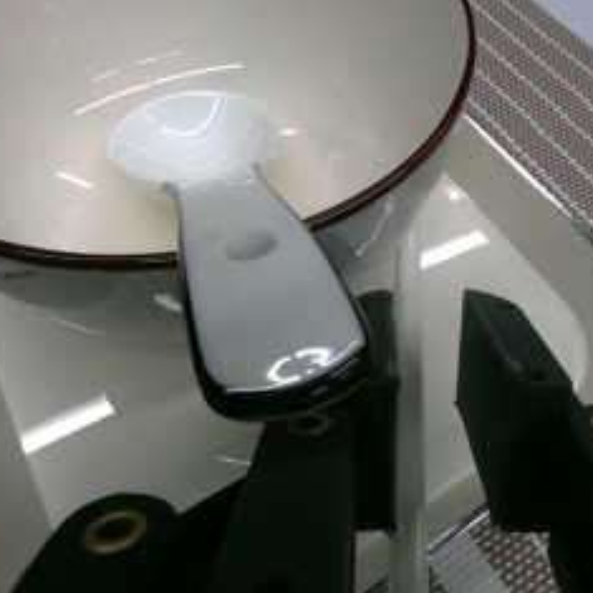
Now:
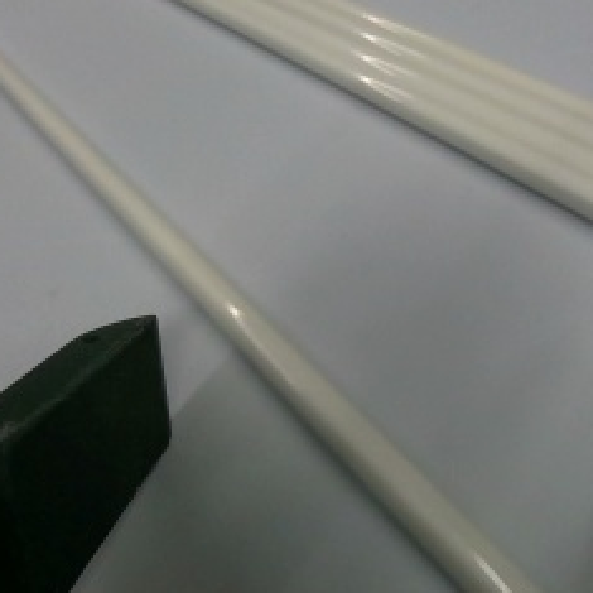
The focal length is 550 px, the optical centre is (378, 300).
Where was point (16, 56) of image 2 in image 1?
out of view
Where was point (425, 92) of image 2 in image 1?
out of view
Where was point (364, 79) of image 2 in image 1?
out of view
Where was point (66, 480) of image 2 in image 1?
on the gripper
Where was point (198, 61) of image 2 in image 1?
out of view
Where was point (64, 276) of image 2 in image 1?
out of view
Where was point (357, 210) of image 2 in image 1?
out of view
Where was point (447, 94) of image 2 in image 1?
out of view
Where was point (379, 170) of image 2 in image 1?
out of view
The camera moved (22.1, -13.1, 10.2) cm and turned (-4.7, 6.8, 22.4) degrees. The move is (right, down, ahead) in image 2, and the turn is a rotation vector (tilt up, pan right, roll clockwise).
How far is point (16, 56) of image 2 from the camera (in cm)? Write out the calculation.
In image 1: out of view, so can't triangulate
Depth ≈ 13.9 cm
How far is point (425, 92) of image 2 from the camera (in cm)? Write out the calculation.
In image 1: out of view, so can't triangulate
Depth ≈ 12.7 cm
